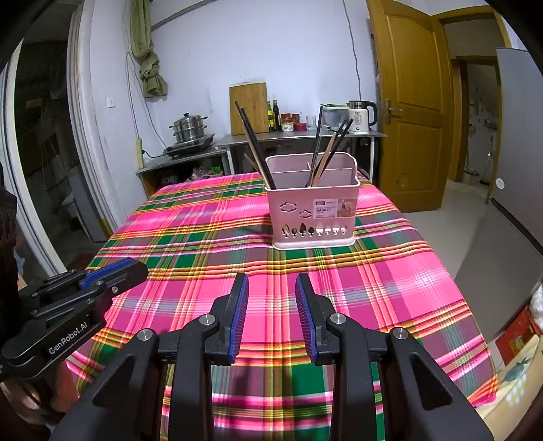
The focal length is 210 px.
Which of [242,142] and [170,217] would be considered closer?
[170,217]

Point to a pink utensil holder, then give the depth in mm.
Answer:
(314, 214), 324 mm

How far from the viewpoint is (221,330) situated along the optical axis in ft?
0.25

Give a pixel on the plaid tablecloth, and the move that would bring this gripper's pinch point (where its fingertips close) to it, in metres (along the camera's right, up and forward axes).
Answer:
(204, 231), offset (-0.147, 0.029, 0.315)

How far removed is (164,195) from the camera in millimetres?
686

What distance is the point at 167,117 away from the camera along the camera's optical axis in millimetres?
1565

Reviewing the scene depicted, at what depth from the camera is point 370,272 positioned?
0.29 metres

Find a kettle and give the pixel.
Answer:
[361,115]

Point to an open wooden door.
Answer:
[407, 102]

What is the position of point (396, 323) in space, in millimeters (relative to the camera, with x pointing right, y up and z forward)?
(159, -120, 208)

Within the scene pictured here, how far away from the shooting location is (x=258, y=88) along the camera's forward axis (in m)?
1.42

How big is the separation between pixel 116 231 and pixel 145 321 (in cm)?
38.3

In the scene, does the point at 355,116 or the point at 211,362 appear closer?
the point at 211,362

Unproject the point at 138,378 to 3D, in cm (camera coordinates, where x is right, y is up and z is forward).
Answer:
(-4.3, -4.9, 4.4)

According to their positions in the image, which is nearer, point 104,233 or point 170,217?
point 170,217

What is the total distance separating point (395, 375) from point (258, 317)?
221 millimetres

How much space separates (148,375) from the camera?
48 millimetres

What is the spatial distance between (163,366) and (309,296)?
0.245 ft

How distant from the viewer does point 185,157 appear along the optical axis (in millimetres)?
1300

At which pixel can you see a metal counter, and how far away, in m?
(295, 135), 1.303 m

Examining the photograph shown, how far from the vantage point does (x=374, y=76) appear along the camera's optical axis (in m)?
1.32

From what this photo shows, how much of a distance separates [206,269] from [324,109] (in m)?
1.54
